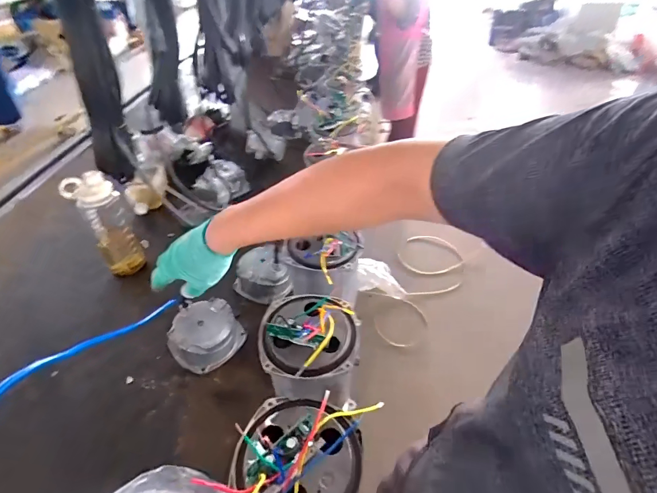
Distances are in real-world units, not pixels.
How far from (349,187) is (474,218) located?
0.132 metres

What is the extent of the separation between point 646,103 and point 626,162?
0.139 ft

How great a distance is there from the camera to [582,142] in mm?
242

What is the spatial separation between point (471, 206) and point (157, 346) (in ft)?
2.242

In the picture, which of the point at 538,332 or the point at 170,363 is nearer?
the point at 538,332

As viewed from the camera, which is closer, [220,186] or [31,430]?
[31,430]

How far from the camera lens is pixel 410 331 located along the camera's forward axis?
1944mm

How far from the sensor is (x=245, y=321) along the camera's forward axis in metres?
0.785

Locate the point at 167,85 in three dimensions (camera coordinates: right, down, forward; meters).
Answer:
(-0.341, -0.341, 0.772)

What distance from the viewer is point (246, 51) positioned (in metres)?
1.210

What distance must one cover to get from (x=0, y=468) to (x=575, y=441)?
0.838 m

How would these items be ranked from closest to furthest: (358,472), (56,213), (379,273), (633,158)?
(633,158) → (358,472) → (56,213) → (379,273)

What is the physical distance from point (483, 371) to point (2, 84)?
2.106m

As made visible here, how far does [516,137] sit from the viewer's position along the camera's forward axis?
291 millimetres

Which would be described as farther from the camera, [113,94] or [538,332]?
[113,94]

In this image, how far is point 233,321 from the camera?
0.747 metres

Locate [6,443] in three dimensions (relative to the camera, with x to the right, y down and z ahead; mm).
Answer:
(-554, 340, 626)

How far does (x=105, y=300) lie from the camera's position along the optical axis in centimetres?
86.2

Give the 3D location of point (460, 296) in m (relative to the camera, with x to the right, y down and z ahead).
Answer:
(0.719, 0.271, 1.987)

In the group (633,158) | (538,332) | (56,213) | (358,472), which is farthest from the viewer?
(56,213)

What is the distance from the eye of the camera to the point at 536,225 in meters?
0.280

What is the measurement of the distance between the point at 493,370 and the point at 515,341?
198mm

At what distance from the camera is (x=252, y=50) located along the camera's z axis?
121.1 centimetres
